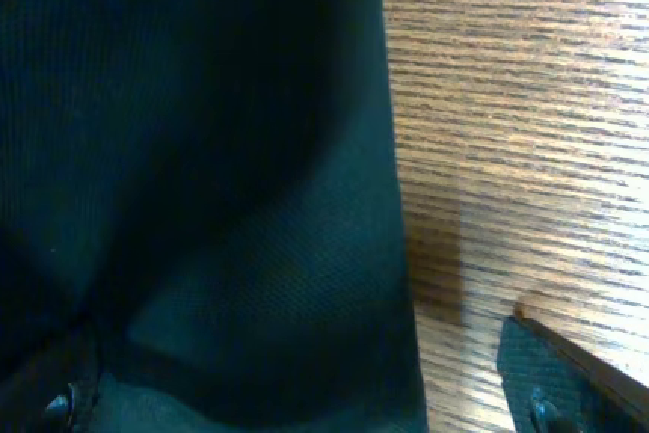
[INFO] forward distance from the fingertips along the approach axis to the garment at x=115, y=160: 0.4in.
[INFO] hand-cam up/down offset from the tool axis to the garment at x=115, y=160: Up: 1.3in.
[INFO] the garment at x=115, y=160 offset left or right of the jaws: Left: 1.4in.
